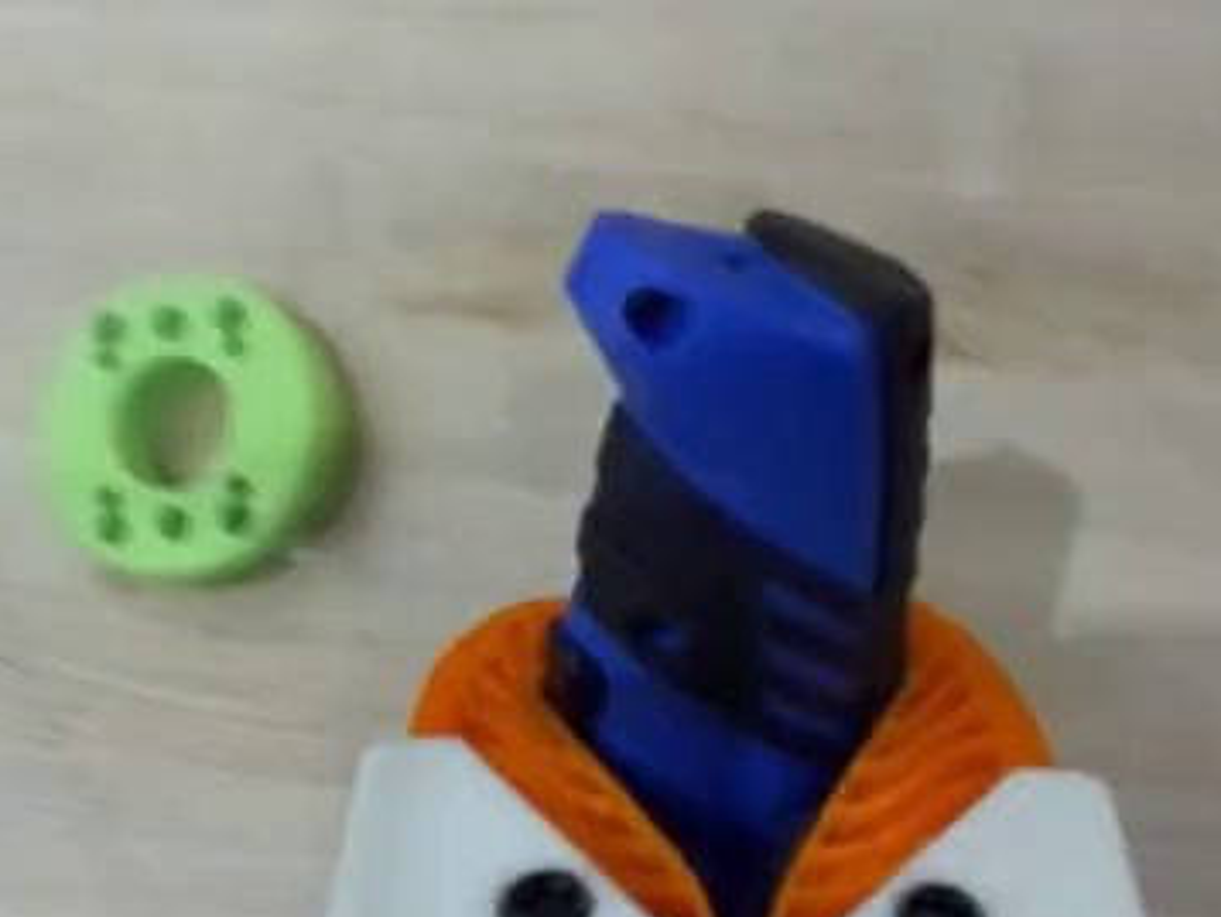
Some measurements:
Q: Let's figure out how wide the round lime-green disc is.
[A] 9 centimetres
[B] 18 centimetres
A: A
Q: Please tell me the depth of the round lime-green disc as seen from the camera.
[A] 8 centimetres
[B] 37 centimetres
[C] 17 centimetres
[D] 80 centimetres
A: B
